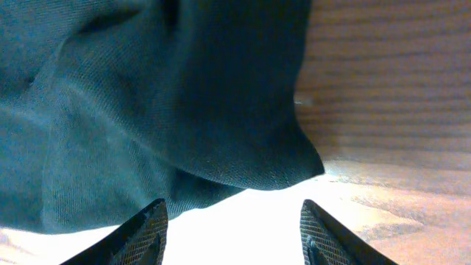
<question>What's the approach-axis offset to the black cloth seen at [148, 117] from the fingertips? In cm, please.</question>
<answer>1.9 cm</answer>
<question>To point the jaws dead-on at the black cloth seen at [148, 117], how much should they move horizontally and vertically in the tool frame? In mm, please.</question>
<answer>35 mm left; 36 mm up</answer>
